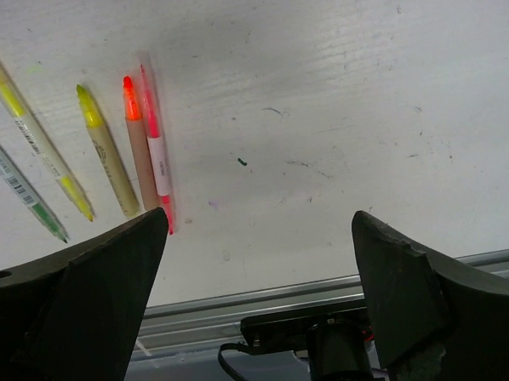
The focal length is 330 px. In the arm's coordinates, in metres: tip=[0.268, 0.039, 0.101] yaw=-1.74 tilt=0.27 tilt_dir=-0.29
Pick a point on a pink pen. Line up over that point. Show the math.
Pink pen: at (156, 142)
Where the gripper would land: (259, 127)
Offset right in the image ≈ -0.067 m
Offset up in the image ≈ -0.005 m
Image right, in the arm's axes = (cos(yaw), sin(yaw)) = (cos(-1.74), sin(-1.74)) = (-0.168, -0.986)
Image up, in the arm's axes = (-sin(yaw), cos(yaw)) = (0.986, -0.168)
Move = offset right · image right + offset up · image up = -0.067 · (-0.168, -0.986) + (-0.005) · (0.986, -0.168) = (0.006, 0.067) m
Target = tip + move = (0.268, 0.039) + (0.006, 0.067) = (0.274, 0.106) m
Distance to move = √(0.006² + 0.067²) = 0.067 m
Lined up before moving (within 0.02 m)? 0.067 ≥ 0.02, so no
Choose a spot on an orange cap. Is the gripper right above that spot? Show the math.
Orange cap: at (133, 113)
Where the gripper would land: (259, 127)
Offset right in the image ≈ -0.078 m
Offset up in the image ≈ 0.016 m
Image right, in the arm's axes = (cos(yaw), sin(yaw)) = (cos(-1.74), sin(-1.74)) = (-0.168, -0.986)
Image up, in the arm's axes = (-sin(yaw), cos(yaw)) = (0.986, -0.168)
Move = offset right · image right + offset up · image up = -0.078 · (-0.168, -0.986) + 0.016 · (0.986, -0.168) = (0.029, 0.074) m
Target = tip + move = (0.268, 0.039) + (0.029, 0.074) = (0.297, 0.113) m
Distance to move = √(0.029² + 0.074²) = 0.079 m
Lined up (within 0.02 m)? 0.079 ≥ 0.02, so no
